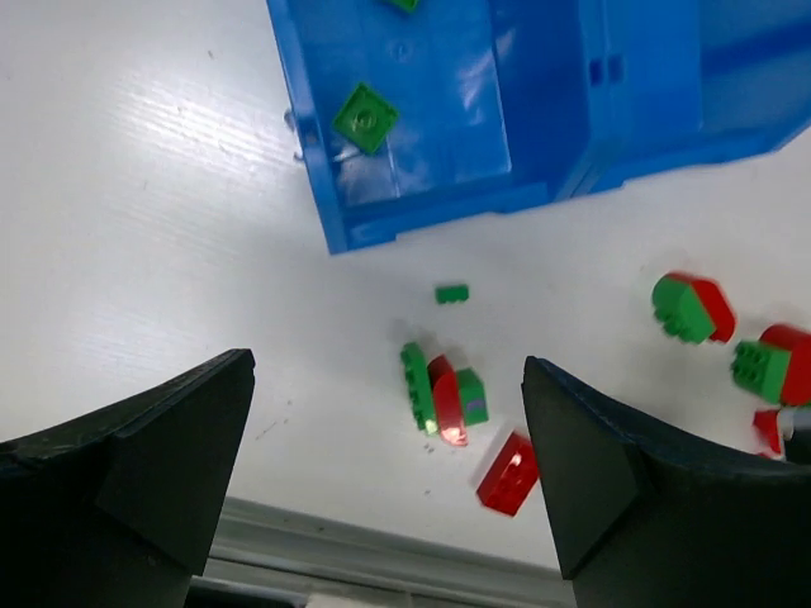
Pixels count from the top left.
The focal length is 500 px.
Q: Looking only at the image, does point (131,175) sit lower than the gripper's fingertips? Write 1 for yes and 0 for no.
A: 0.
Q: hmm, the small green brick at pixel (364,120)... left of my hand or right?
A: Left.
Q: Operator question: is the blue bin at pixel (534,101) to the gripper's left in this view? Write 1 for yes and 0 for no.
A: 0
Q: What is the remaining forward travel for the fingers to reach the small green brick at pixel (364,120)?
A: 8.1 inches.
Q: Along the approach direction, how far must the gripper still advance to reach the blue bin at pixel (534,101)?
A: 7.9 inches.
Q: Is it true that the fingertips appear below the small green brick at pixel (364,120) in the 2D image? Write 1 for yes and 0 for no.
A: 1.
